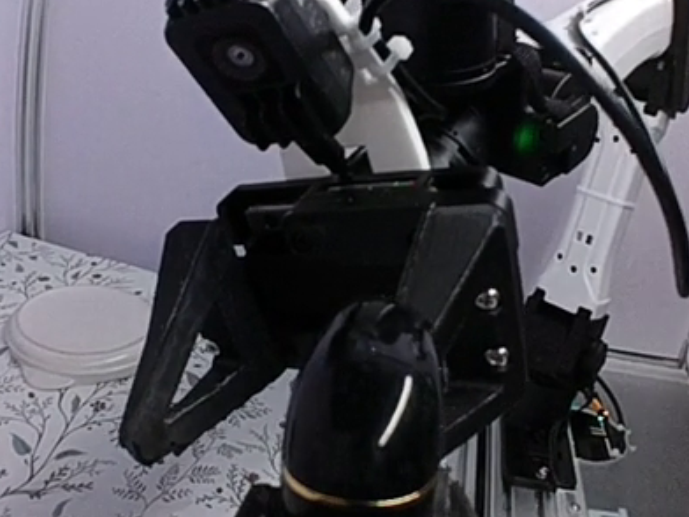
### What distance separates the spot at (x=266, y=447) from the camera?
About 0.515 m

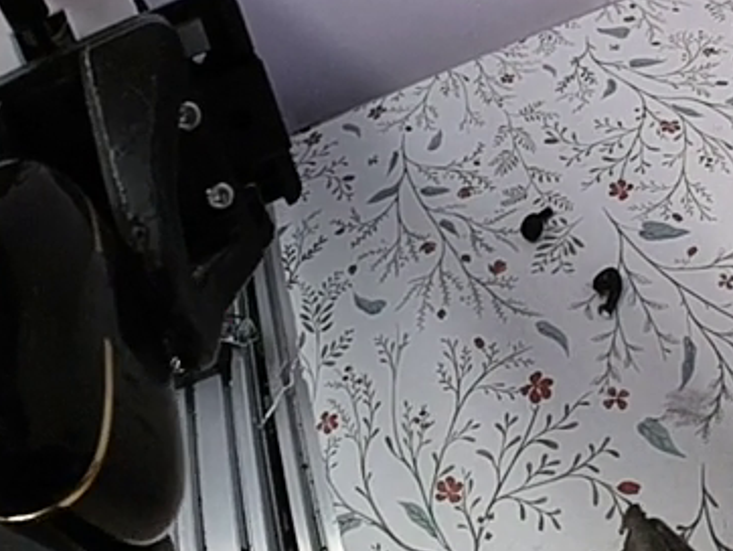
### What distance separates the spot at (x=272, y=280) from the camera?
About 0.522 m

